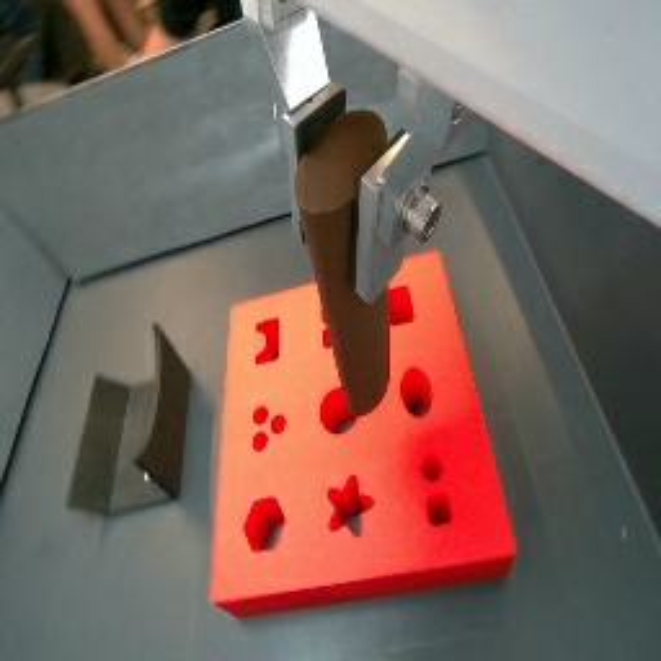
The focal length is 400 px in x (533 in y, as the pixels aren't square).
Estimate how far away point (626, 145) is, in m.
0.06
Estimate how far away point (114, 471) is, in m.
0.44
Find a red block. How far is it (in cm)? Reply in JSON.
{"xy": [391, 491], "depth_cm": 31.6}
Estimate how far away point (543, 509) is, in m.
0.33
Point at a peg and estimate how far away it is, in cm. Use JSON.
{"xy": [344, 285], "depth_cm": 15.5}
